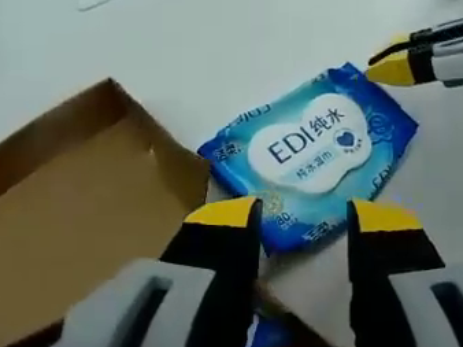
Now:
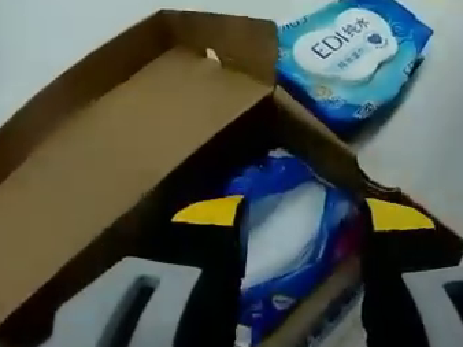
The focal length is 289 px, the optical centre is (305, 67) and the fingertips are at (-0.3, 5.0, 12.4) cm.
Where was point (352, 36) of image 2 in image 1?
[320, 134]
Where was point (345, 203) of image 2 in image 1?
[278, 335]
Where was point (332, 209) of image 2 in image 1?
[262, 339]
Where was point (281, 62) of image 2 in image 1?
[234, 159]
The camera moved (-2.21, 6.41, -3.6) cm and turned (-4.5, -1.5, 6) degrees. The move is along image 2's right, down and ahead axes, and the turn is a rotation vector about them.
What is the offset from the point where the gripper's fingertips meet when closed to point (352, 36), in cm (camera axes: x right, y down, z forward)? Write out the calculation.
Same point in image 1: (320, 134)
Lens distortion: small
Without the rotation = (320, 134) rotated by (4.5, 1.5, -6) degrees = (333, 108)
Shift in y = 108 − 36 = 72 px
Pixels from centre = 108 − 67 = 41 px
Depth = (focal length × move down − pixels from centre × move ahead) ÷ shift = (289 × 6.41 − 41 × (-3.6)) ÷ 72 = (1852.49 − (-147.6)) ÷ 72 = 2000.09 ÷ 72 = 27.8 cm
Right of the camera = (x − centre x) × depth ÷ focal length = (352 − 305) × 27.8 ÷ 289 = 4.5 cm
Down from the camera = (y − centre y) × depth ÷ focal length = (36 − 67) × 27.8 ÷ 289 = -3.0 cm
From the fingertips = (right, down, depth) − fingertips = (4.5, -3.0, 27.8) − (-0.3, 5.0, 12.4) = (4.8, -8.0, 15.4) cm
Would the fingertips close on that exact spot? no
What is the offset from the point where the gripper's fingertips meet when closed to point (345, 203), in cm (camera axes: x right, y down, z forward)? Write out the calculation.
Same point in image 1: (278, 335)
Lens distortion: too large to triangulate
Depth ≈ 16.6 cm
Right of the camera ≈ 2.5 cm
Down from the camera ≈ 8.5 cm
From the fingertips = (right, down, depth) − fingertips = (2.5, 8.5, 16.6) − (-0.3, 5.0, 12.4) = (2.8, 3.5, 4.2) cm
Would the fingertips close on that exact spot? no
